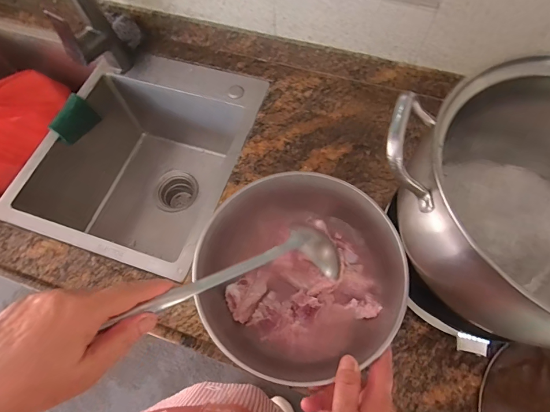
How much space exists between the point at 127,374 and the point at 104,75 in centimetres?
101.9

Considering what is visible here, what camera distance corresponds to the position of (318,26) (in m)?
0.594

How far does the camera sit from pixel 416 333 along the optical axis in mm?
460

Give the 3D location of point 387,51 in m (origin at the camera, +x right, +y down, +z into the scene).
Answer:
(0.202, -0.278, 0.583)

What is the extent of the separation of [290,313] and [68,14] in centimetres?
99.0

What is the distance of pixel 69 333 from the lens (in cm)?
24.4

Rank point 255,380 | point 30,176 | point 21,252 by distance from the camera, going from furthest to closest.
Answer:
1. point 255,380
2. point 30,176
3. point 21,252

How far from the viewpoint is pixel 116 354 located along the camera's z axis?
0.270 meters

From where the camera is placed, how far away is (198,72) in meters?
0.720

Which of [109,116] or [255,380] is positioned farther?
[255,380]

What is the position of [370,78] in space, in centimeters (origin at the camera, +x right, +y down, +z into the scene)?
(18.9, -25.1, 64.3)

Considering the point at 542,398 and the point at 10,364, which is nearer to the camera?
the point at 10,364

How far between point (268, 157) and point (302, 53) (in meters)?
0.238

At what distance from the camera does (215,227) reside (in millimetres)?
425

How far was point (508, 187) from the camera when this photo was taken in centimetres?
41.7

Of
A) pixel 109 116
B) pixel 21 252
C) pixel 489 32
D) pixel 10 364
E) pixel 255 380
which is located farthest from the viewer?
pixel 255 380

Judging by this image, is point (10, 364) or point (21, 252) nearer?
point (10, 364)

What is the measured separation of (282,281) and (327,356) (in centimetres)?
11.3

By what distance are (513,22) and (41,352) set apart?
677mm

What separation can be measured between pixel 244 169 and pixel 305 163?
111mm

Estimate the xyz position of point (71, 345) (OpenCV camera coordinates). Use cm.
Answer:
(-15.1, 10.4, 24.2)

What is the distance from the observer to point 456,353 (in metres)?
0.447

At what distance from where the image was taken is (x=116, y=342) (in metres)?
0.273
